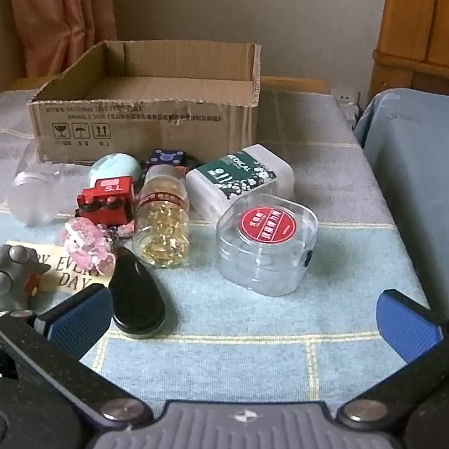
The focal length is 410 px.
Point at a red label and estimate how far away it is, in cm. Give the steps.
Position in the image: (266, 225)
Endpoints: (239, 225), (296, 225)
Size in the image = 296 - 239 = 57 px
True size: about 4.4 cm
Depth = focal length * true size / size in the image = 410 * 4.4 / 57 = 31.6 cm
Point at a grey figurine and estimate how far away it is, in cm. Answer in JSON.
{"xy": [9, 270], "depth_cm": 27.0}
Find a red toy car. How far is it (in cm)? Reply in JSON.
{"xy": [107, 203], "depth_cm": 35.0}
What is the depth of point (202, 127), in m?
0.41
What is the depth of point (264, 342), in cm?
28.0
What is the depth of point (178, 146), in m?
0.43
